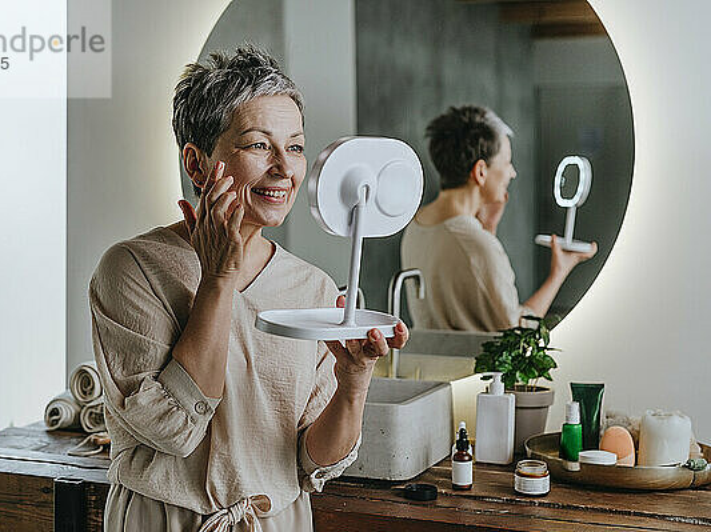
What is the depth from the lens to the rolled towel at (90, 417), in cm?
235.9
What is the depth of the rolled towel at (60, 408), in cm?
243.9
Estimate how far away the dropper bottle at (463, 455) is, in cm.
192.5
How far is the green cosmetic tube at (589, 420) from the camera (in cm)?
202.3
